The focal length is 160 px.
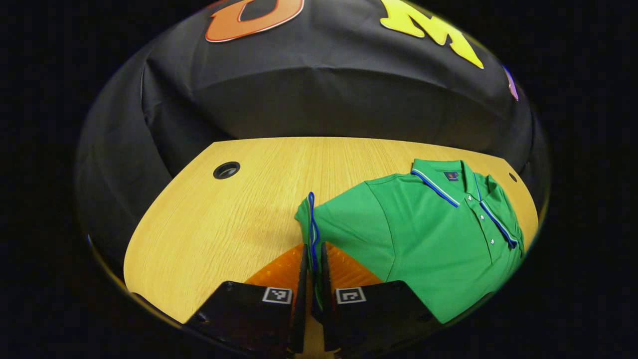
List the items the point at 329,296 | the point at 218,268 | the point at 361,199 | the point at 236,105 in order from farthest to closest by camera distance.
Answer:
1. the point at 236,105
2. the point at 361,199
3. the point at 218,268
4. the point at 329,296

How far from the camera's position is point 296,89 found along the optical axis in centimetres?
26.8

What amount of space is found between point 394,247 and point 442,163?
0.743ft

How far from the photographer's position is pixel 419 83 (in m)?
0.223

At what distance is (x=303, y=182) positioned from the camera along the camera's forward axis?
0.762 feet

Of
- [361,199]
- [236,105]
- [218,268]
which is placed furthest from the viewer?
[236,105]

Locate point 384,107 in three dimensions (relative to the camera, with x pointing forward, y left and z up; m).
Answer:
(0.282, -0.140, 0.181)

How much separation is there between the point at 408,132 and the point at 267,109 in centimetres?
32.9

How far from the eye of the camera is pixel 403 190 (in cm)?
20.6

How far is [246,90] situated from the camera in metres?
0.264

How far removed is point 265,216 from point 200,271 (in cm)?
12.7

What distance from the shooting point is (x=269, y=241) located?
165 millimetres

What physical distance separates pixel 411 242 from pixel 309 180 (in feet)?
0.558

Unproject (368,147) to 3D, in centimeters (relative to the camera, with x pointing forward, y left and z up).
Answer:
(30.2, -10.1, 8.1)

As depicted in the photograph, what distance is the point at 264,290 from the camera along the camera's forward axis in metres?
0.063

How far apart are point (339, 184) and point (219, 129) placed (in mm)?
343

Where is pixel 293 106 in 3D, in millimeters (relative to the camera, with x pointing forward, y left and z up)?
(297, 52, 180)

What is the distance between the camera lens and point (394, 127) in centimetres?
31.2

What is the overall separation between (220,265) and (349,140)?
336 mm

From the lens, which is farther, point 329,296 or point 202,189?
point 202,189

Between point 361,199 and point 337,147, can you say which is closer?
point 361,199

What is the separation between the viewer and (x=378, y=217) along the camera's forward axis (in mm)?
180

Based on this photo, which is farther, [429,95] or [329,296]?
[429,95]
